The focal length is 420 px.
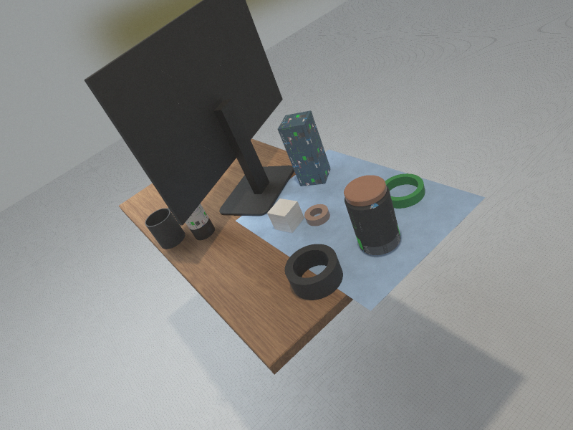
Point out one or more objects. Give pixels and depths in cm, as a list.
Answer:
- mug (166, 229): 112.1 cm
- monitor (197, 107): 99.6 cm
- box (304, 148): 107.7 cm

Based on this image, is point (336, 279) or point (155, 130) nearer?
point (336, 279)

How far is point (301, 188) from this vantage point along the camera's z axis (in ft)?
3.800

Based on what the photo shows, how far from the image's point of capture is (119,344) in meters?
2.330

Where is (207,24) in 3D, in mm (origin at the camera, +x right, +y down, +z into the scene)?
(-193, -465, 1022)

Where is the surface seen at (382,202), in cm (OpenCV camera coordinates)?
(18.1, -2.4, 79.0)

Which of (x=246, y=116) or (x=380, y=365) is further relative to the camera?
(x=380, y=365)

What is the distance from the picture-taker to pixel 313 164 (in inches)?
43.43

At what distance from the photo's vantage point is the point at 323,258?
88.6 centimetres

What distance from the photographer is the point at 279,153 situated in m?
1.359

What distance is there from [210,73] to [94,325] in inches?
80.98

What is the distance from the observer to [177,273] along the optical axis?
8.659 feet

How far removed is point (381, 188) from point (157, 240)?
65.0 cm

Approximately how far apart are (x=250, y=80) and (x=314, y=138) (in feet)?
0.880

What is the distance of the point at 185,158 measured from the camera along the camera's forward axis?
96.4cm

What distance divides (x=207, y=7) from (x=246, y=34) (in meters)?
0.159

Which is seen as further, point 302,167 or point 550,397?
point 550,397

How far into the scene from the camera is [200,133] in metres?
1.008
